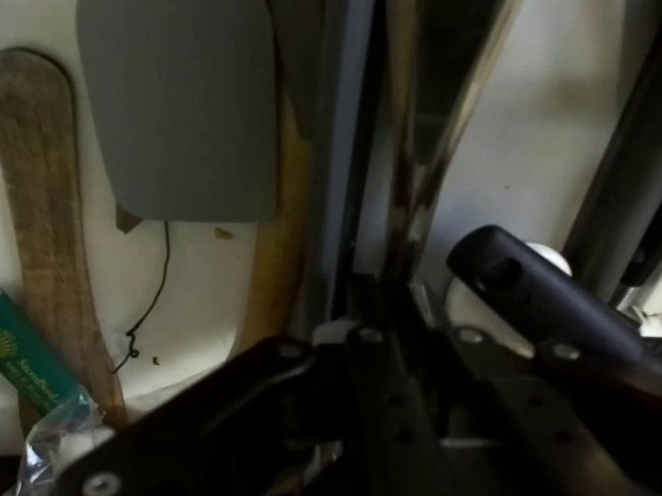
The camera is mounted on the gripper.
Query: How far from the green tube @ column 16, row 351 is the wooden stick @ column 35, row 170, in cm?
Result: Approximately 7.4 cm.
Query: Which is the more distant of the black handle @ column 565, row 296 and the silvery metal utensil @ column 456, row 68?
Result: The black handle.
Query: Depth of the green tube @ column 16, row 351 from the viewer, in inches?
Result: Approximately 8.2 in.
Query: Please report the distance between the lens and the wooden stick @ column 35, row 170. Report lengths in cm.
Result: Approximately 18.0 cm.
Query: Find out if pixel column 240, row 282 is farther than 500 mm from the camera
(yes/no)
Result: No.
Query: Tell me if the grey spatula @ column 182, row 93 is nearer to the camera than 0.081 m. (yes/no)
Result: No.
